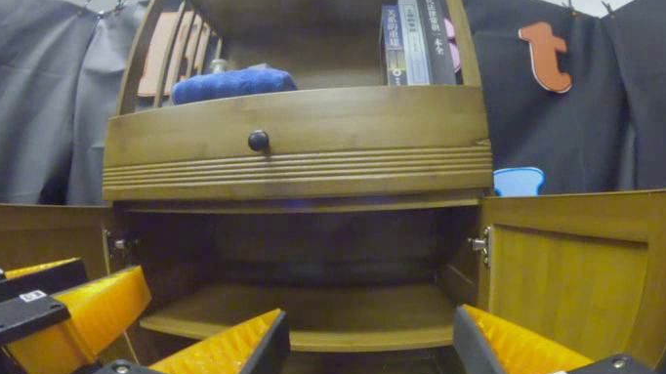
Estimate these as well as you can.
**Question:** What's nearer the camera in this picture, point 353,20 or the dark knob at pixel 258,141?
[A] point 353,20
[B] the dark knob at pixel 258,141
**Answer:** B

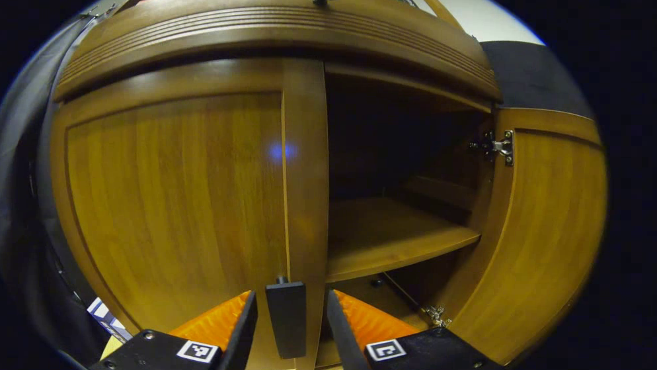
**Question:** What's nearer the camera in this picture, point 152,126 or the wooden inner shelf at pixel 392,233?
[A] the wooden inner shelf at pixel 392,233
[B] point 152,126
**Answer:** B

